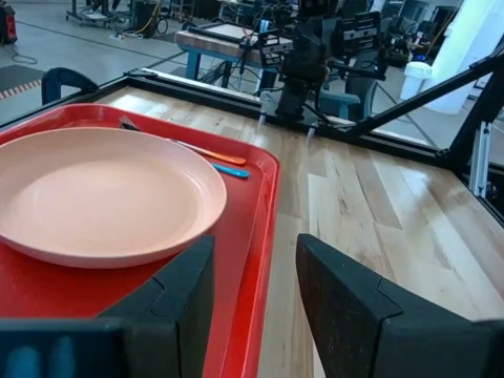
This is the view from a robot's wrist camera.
How much further along its pointing direction must the tool tip go to reach the level of the blue handle located at (239, 173)?
=> 38.1cm
How much further along its pointing direction must the tool tip go to reach the level of the tray located at (13, 287)?
=> 12.6cm
Need to align with the tray located at (13, 287): what's my horizontal and vertical correction?
=> left by 18.0cm / down by 10.5cm
